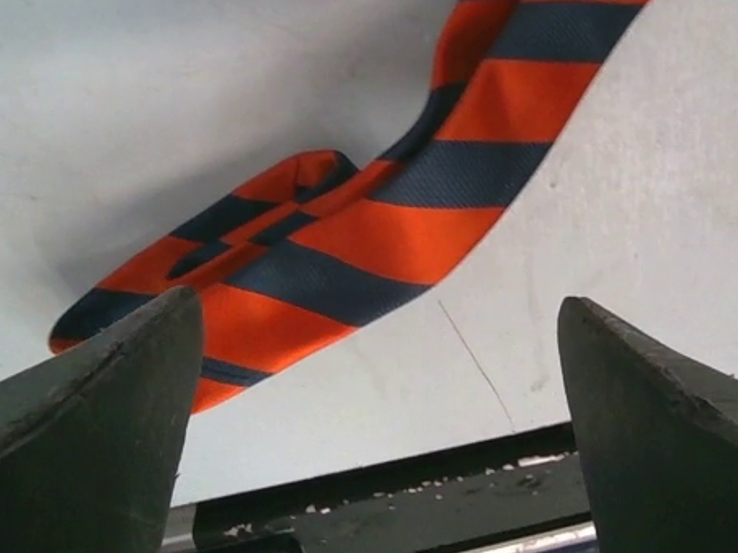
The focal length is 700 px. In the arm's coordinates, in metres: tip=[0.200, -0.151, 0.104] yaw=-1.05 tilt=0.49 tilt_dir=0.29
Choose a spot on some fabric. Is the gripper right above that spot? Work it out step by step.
Fabric: at (332, 238)
Spot straight below the gripper: (355, 221)
Gap right in the picture ≈ -0.006 m
Gap up in the picture ≈ -0.007 m
Picture right, in the arm's axes = (cos(yaw), sin(yaw)) = (cos(-1.05), sin(-1.05)) = (0.498, -0.867)
Picture up, in the arm's axes = (-sin(yaw), cos(yaw)) = (0.867, 0.498)
Move = gap right × picture right + gap up × picture up = -0.006 × (0.498, -0.867) + (-0.007) × (0.867, 0.498) = (-0.009, 0.002) m
Goal = tip + move = (0.200, -0.151) + (-0.009, 0.002) = (0.191, -0.149) m
Distance to move = √((-0.009)² + 0.002²) = 0.009 m
Lined up (within 0.02 m)? 0.009 < 0.02, so yes
